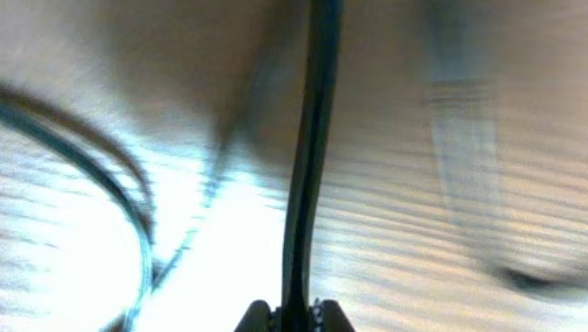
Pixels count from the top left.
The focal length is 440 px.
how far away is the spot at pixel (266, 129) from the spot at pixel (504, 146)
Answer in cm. 7.0 cm
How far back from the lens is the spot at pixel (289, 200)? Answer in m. 0.128 m
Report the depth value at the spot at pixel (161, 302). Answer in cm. 13.5 cm
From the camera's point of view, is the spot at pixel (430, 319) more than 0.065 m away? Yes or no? yes
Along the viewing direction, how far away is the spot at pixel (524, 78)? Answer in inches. 4.8 in
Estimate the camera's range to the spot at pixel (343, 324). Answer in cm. 8.0 cm
